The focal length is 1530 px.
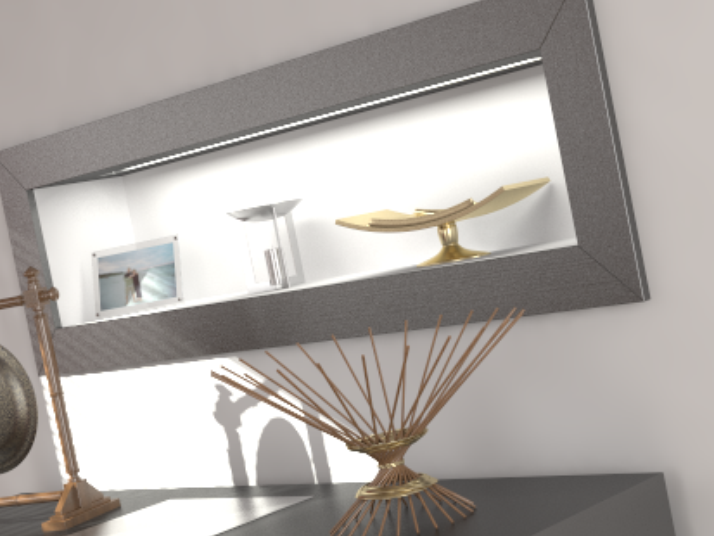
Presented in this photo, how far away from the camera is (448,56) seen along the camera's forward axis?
2507mm

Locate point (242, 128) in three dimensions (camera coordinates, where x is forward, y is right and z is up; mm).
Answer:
(2857, -213, 259)

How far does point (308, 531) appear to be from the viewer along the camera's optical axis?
7.83 feet

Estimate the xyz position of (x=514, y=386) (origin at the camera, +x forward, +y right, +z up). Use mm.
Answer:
(2547, 261, -197)

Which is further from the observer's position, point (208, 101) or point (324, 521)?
point (208, 101)

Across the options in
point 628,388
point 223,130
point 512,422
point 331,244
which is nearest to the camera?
point 628,388

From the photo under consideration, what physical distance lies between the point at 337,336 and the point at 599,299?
0.57m

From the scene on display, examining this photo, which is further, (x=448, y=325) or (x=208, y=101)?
(x=208, y=101)

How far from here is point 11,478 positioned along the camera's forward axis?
11.8 ft

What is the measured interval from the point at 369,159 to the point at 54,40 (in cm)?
74

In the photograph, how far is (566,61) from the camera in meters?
2.36

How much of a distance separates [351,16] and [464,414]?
71 cm

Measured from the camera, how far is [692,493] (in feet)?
7.71

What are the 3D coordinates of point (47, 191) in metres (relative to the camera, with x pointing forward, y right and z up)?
(3.38, -0.69, 0.17)

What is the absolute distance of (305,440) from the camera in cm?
291

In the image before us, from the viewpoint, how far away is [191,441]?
10.3 ft

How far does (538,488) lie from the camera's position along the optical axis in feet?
7.77

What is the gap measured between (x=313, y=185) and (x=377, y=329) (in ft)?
1.71

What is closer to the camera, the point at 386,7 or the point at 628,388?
the point at 628,388

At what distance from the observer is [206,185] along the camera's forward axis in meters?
3.35

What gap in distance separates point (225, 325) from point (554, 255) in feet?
2.62

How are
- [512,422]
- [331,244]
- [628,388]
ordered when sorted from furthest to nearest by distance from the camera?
[331,244]
[512,422]
[628,388]

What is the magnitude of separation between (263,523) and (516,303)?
1.81 ft
